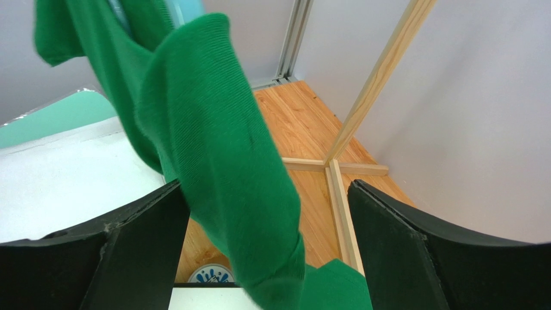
1. How far must the arm move sideways so the gripper is aligned with the t-shirt at (220, 149) (centimetres)?
left: 2
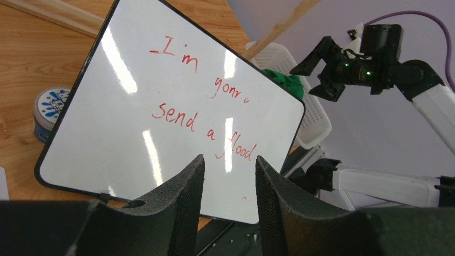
2. How far must the arm move sideways so the gripper is aligned with the small round tin at (49, 106) (centimetres)?
left: 24
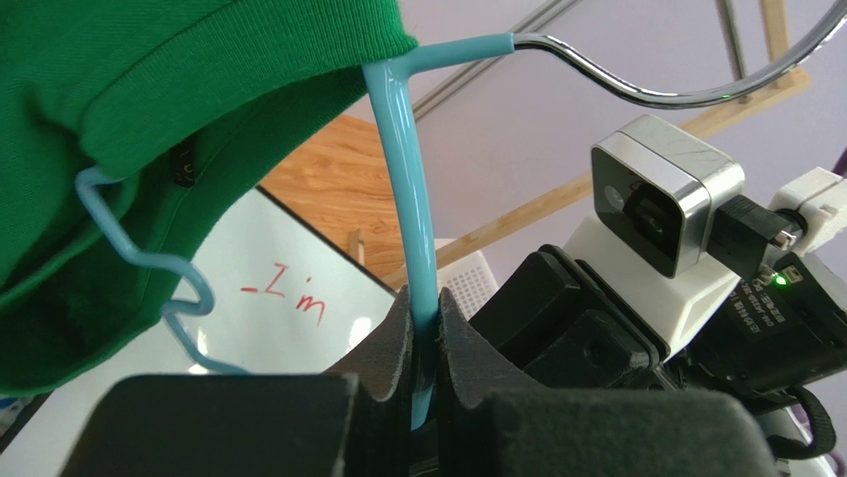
3. How far must the arm move sideways so the gripper is aligned with the t-shirt at (149, 109) (centimetres)?
left: 7
